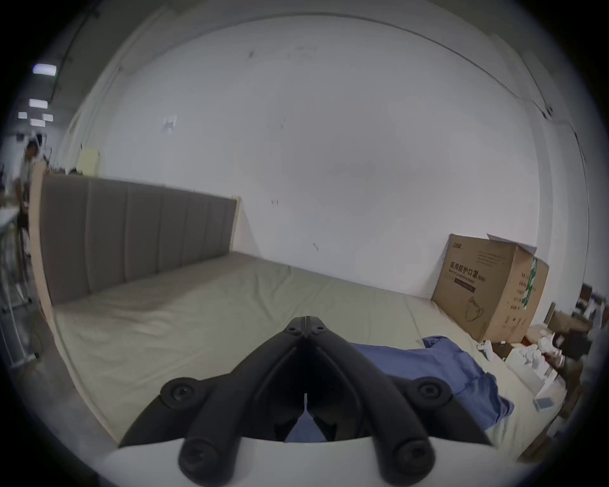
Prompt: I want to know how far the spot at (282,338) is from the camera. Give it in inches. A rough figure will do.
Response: 3 inches

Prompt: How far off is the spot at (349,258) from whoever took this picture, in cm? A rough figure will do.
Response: 115 centimeters

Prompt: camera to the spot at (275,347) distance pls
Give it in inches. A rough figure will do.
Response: 3 inches

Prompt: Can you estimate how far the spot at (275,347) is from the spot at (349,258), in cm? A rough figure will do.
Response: 112 centimeters

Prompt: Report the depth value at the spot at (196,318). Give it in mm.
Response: 429 millimeters

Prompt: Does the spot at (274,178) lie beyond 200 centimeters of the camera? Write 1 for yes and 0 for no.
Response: 0

